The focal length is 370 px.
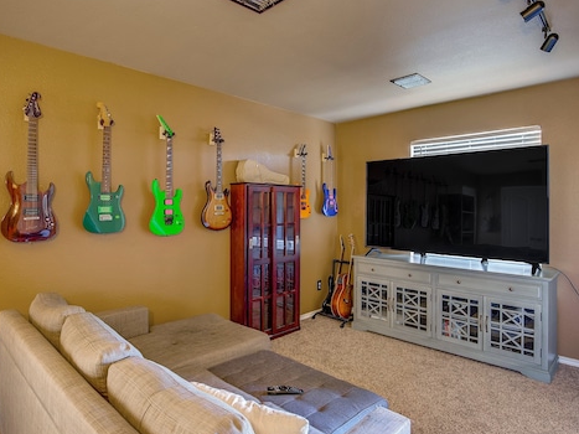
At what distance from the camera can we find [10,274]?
7.58ft

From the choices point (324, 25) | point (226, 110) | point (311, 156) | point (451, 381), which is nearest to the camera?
point (324, 25)

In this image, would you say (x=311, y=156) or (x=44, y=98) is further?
(x=311, y=156)

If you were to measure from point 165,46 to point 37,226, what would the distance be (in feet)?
4.86

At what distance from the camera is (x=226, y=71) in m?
2.95

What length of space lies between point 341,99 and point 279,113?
738 millimetres

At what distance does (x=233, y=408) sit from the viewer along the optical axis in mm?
1190

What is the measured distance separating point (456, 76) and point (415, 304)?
211 cm

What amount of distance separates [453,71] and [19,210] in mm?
3343

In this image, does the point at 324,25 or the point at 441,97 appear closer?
the point at 324,25

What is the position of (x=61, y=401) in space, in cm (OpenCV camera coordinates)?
(-75, 60, 119)

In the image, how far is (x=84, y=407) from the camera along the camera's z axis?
3.61 feet

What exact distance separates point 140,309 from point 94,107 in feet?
5.08

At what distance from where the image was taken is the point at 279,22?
216 cm

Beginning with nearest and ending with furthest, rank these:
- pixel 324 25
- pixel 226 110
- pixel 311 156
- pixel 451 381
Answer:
pixel 324 25
pixel 451 381
pixel 226 110
pixel 311 156

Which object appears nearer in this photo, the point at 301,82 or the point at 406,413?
the point at 406,413

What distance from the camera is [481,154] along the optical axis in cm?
347

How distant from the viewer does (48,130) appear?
244cm

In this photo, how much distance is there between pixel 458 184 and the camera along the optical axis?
3.62 meters

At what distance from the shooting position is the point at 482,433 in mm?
2359

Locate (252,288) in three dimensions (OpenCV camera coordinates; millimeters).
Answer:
(-371, 687, 3617)

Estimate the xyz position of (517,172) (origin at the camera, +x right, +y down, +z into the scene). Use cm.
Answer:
(192, -38, 328)

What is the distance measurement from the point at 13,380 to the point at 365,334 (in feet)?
10.3
